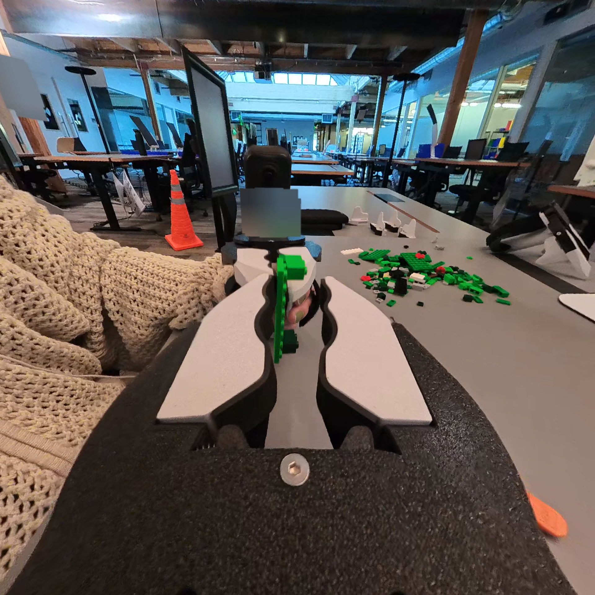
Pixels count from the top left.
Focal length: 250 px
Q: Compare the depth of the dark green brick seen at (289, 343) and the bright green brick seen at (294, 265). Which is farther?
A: the dark green brick
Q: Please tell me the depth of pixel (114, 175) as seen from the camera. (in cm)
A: 276.6 cm
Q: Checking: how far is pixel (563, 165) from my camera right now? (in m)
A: 3.878 m
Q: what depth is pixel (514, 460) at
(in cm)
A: 17.9 cm
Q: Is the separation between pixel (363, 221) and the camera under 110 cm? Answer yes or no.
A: yes
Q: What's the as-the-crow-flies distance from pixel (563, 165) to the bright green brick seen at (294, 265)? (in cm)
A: 593.2 cm
